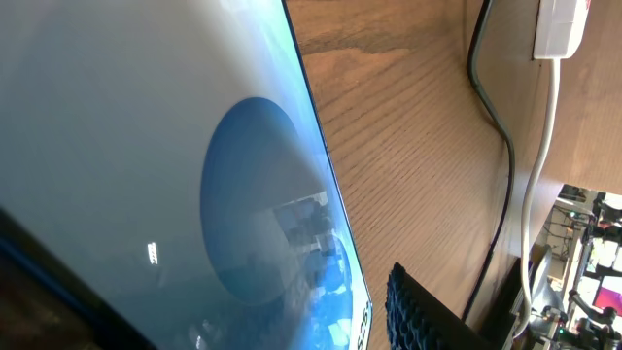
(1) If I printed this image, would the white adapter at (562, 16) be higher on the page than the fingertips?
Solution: Yes.
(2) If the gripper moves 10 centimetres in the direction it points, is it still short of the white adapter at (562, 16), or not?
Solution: yes
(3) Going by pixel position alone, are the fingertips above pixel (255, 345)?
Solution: Yes.
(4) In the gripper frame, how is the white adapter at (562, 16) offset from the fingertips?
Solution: The gripper should go 19.7 centimetres to the right, 7.7 centimetres up and 20.7 centimetres forward.
